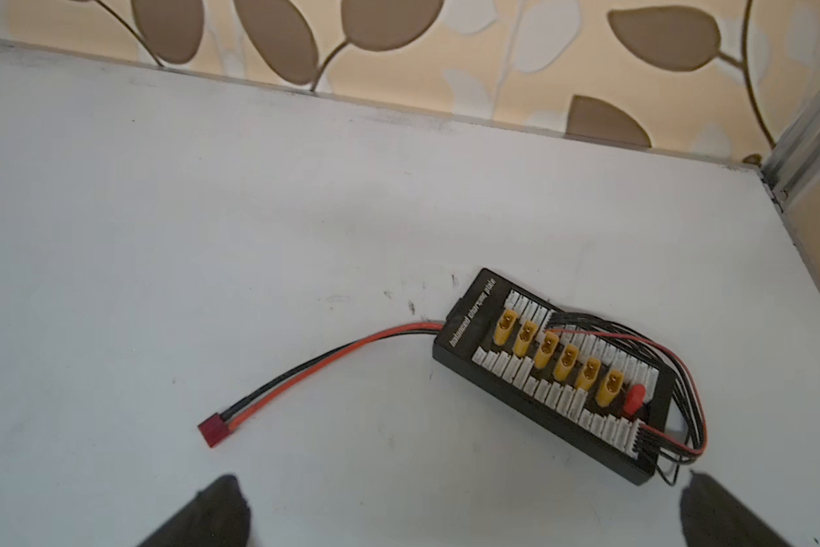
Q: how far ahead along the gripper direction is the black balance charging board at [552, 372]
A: 14.4 cm
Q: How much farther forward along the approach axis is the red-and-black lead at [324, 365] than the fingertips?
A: 14.6 cm
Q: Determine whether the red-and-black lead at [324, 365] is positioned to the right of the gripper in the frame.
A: no
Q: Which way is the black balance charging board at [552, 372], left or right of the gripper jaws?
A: right
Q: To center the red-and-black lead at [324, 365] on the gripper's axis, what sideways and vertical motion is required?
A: left by 8.2 cm, down by 9.1 cm
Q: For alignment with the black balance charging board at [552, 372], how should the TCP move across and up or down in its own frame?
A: right by 5.5 cm, down by 9.5 cm
